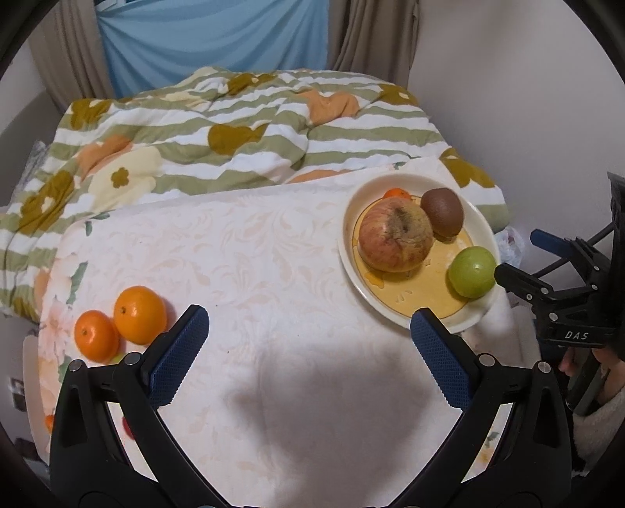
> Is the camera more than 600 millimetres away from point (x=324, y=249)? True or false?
False
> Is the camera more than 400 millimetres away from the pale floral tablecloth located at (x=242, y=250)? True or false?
False
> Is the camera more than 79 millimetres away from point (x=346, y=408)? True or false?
True
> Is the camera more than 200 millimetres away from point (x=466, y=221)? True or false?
True
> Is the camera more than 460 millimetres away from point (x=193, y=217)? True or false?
False
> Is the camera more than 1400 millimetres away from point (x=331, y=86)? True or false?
False
